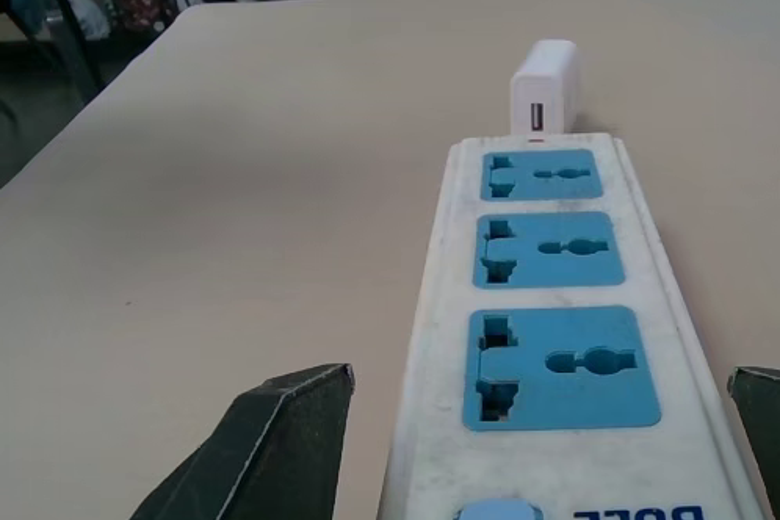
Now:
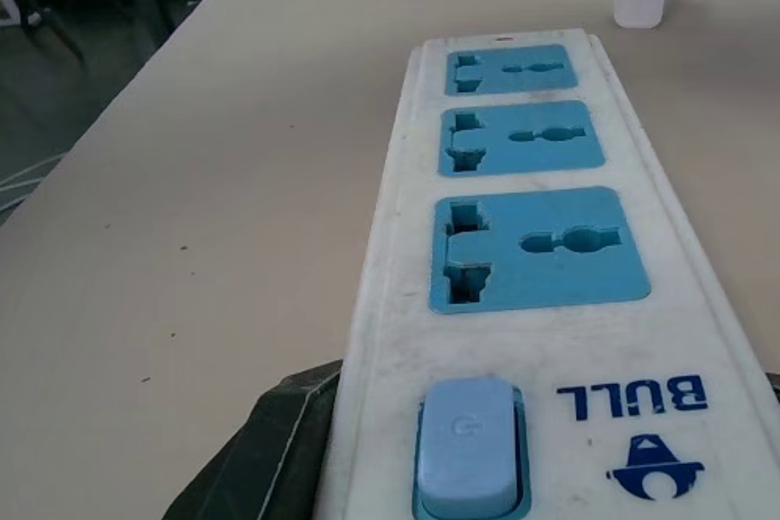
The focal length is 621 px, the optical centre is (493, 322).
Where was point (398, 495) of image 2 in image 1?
moved
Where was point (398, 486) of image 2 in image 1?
moved
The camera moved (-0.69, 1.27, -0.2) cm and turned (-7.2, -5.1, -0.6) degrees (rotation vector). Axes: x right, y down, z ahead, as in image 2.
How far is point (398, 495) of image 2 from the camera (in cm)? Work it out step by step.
In image 1: it moved, so can't triangulate
Depth by eye ≈ 6.7 cm
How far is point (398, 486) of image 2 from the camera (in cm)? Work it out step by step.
In image 1: it moved, so can't triangulate
Depth by eye ≈ 6.8 cm
